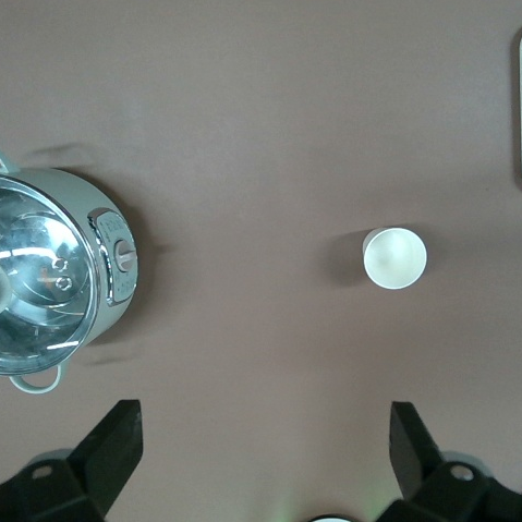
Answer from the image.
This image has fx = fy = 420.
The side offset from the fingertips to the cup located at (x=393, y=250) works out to 14 centimeters to the right.
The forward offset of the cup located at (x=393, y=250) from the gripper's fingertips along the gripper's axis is 37 centimeters.
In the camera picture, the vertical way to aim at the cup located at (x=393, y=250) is up.
